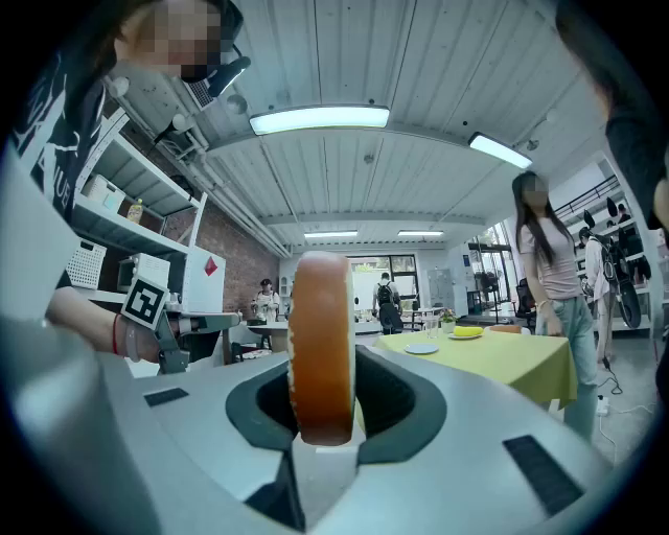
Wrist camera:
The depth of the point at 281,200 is 9.3ft.
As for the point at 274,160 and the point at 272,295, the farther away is the point at 272,295.
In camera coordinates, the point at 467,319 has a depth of 12.4ft.
